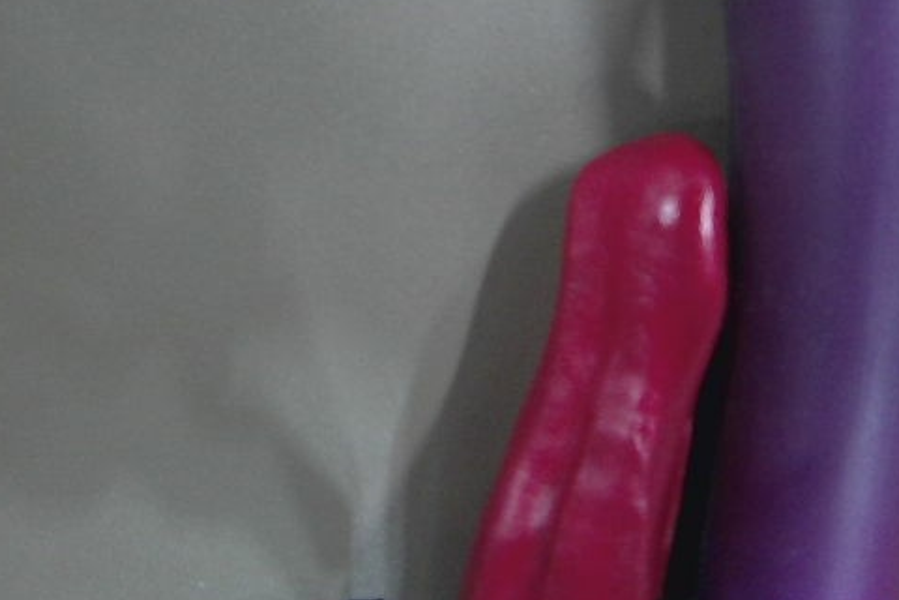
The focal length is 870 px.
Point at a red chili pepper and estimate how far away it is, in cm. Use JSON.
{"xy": [574, 544], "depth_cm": 14.1}
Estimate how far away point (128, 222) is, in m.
0.144
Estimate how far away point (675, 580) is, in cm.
15.8
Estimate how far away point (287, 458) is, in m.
0.155
